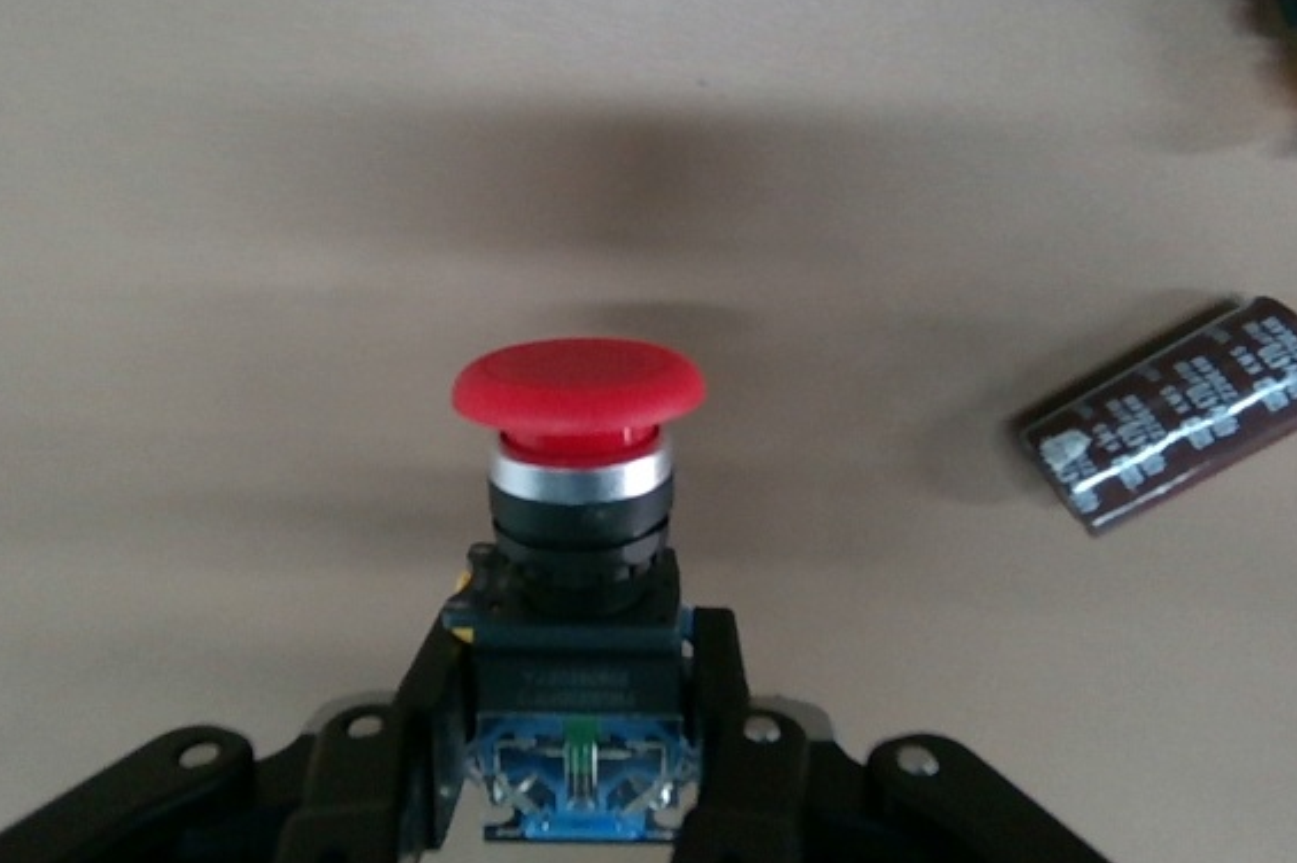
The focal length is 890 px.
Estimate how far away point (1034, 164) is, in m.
0.198
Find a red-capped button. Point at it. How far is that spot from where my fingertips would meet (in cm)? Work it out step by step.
Where the fingertips would meet: pixel (592, 662), depth ≈ 16.4 cm
Red-capped button: pixel (570, 402), depth ≈ 13.0 cm
Forward = object depth - fingertip depth = 13.0 - 16.4 = -3.4 cm
Right of the fingertips ≈ -0.1 cm
Down from the fingertips ≈ -5.0 cm
Straight-line distance = √(forward² + right² + down²) = √((-3.4)² + (-0.1)² + (-5.0)²) = 6.0 cm
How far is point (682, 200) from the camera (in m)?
0.203
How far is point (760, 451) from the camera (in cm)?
22.5
